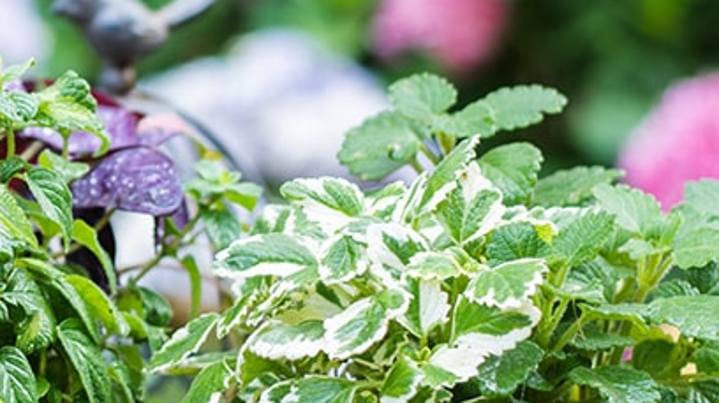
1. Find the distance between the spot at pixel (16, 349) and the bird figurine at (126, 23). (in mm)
164
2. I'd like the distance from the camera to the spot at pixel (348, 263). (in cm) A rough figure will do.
71
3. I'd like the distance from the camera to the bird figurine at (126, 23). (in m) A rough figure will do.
0.84
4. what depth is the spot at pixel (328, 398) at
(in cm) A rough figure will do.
70
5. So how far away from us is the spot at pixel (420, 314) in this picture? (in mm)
697
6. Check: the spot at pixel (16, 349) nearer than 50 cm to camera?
no
